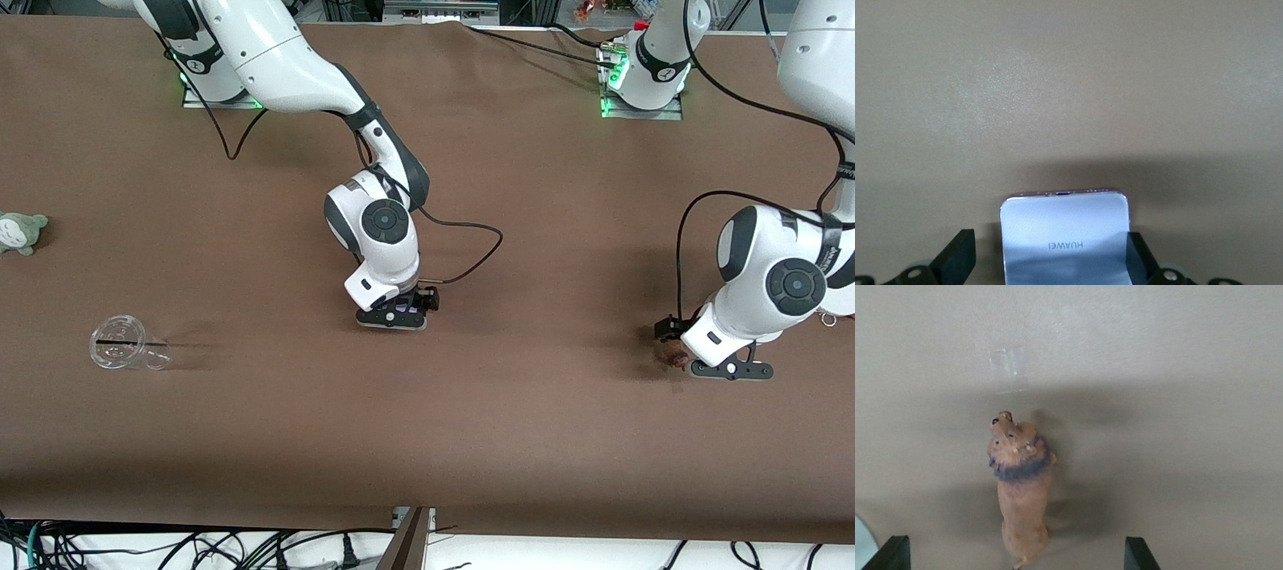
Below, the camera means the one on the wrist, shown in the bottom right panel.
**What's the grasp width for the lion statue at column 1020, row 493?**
Best guess: 32 mm.

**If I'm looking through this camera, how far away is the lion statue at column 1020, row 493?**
Maybe 209 mm.

